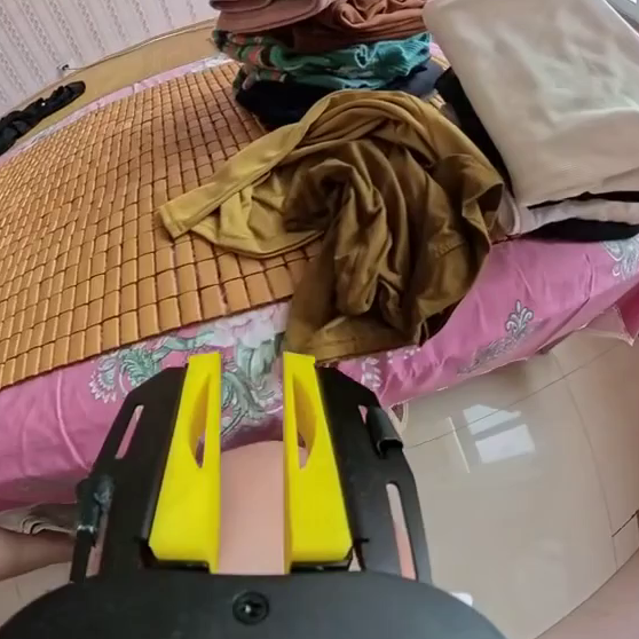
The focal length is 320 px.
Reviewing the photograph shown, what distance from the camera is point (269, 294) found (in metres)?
0.309

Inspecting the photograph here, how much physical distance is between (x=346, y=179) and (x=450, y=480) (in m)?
0.704

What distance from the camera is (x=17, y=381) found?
0.841ft

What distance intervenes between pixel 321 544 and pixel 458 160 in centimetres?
31.0

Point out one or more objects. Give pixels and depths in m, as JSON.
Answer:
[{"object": "bamboo mat", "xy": [45, 253], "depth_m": 0.362}, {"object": "bed", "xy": [45, 435], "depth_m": 0.237}, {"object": "yellow short sleeve", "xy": [359, 214], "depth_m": 0.278}]

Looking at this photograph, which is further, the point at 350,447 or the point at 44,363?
the point at 44,363

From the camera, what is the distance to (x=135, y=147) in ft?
1.594

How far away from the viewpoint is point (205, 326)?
0.975 ft

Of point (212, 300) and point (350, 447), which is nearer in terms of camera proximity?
point (350, 447)

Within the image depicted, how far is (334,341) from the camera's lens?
274mm

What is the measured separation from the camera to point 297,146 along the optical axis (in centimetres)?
36.8

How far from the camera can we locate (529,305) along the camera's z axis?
337 millimetres

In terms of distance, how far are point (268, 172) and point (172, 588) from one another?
1.350 ft

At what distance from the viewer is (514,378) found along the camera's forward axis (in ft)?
2.685

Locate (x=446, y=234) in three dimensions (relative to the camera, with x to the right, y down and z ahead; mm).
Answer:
(107, -71, 260)

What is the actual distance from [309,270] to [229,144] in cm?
30.3

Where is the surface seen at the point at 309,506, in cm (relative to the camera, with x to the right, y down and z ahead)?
(-0.1, 4.1, 6.3)

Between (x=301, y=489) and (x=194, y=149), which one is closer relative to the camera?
(x=301, y=489)
